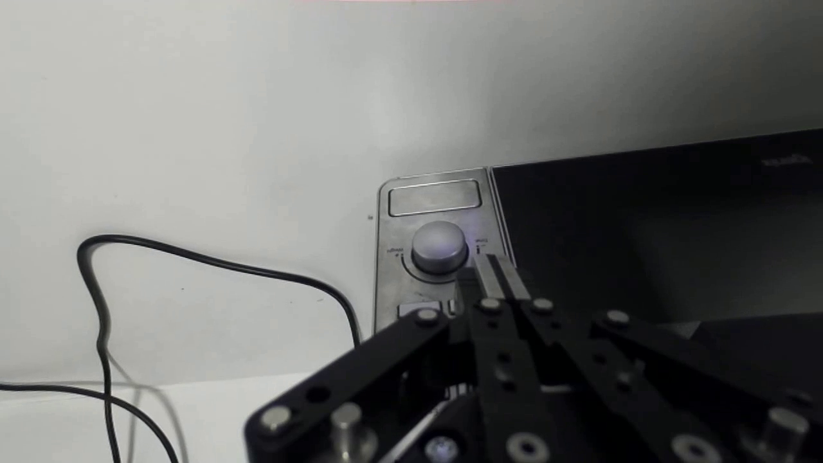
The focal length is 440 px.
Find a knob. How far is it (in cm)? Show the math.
Location: (440, 245)
Edges: (411, 248), (468, 248)
Size in pixels = 468 - 411 = 57 px
Physical size ≈ 3.2 cm
Depth = focal length · physical size / size in pixels = 440 · 3.2 / 57 = 24.7 cm
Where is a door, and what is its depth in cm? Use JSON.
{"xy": [642, 237], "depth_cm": 24.6}
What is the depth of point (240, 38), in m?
0.251
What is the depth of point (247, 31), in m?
0.248
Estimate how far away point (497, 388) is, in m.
0.085
